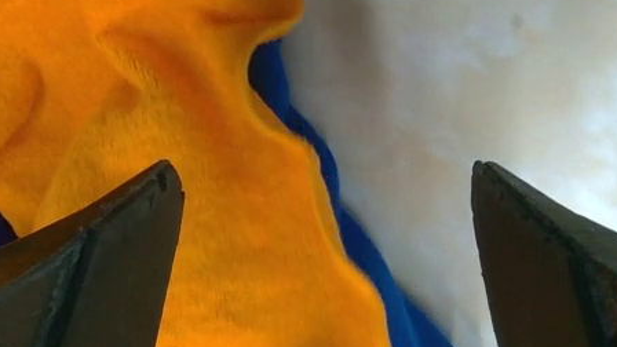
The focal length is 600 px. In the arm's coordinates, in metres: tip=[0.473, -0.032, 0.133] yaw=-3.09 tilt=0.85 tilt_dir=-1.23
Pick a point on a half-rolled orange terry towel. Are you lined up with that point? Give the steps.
Half-rolled orange terry towel: pixel (86, 44)
Going straight down, the gripper lands at: (406, 129)
Error right in the image ≈ -0.134 m
Error up in the image ≈ 0.036 m
Image right, in the arm's axes = (cos(yaw), sin(yaw)) = (cos(-3.09), sin(-3.09)) = (-0.999, -0.052)
Image up, in the arm's axes = (-sin(yaw), cos(yaw)) = (0.052, -0.999)
Move = error right × image right + error up × image up = -0.134 × (-0.999, -0.052) + 0.036 × (0.052, -0.999) = (0.136, -0.029) m
Goal = tip + move = (0.473, -0.032) + (0.136, -0.029) = (0.609, -0.061) m
Distance to move = √(0.136² + (-0.029)²) = 0.139 m
Lined up (within 0.02 m)? 0.139 ≥ 0.02, so no
